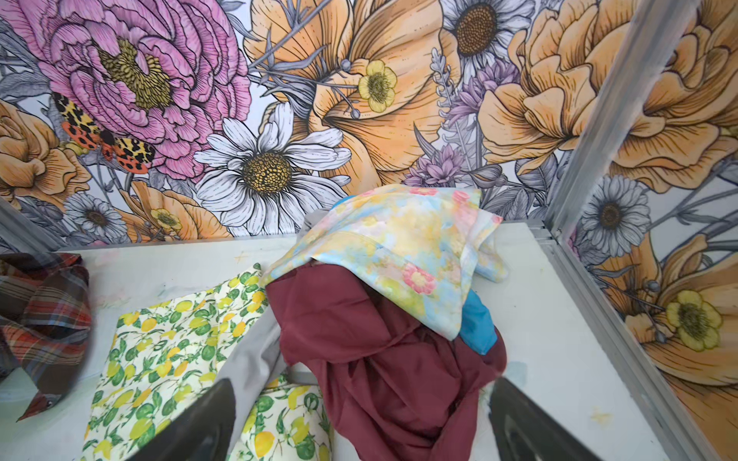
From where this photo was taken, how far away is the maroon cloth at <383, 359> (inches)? I'd estimate 10.8 in.
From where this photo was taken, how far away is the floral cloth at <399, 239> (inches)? I'd estimate 13.1 in.
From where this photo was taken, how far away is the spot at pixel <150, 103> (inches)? I'd estimate 16.9 in.
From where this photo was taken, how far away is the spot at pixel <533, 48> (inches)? I'd estimate 14.0 in.
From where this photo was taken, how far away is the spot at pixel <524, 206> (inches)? I'd estimate 20.6 in.
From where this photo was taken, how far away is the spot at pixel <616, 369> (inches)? I'd estimate 12.5 in.
